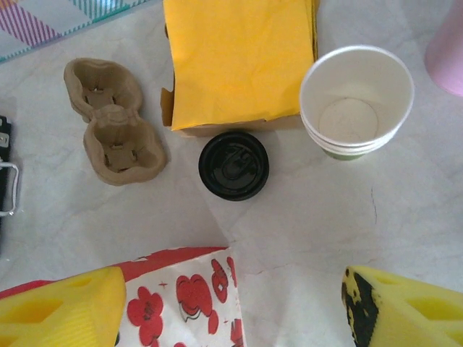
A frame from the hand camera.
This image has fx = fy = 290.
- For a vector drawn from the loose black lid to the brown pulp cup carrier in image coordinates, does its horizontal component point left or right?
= left
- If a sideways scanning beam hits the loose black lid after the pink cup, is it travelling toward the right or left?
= left
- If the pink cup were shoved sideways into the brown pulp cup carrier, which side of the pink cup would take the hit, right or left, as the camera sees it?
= left
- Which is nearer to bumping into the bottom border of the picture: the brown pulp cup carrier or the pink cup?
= the brown pulp cup carrier
